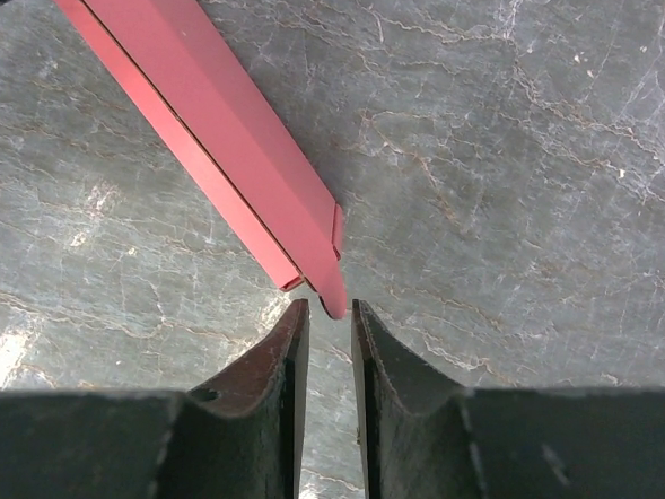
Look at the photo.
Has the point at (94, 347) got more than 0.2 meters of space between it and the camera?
Yes.

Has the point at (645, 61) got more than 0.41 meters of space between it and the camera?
No.

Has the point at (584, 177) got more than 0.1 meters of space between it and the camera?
Yes.

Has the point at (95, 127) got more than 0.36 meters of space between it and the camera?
No.

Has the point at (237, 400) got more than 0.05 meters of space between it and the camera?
Yes.

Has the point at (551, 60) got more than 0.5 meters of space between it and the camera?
No.

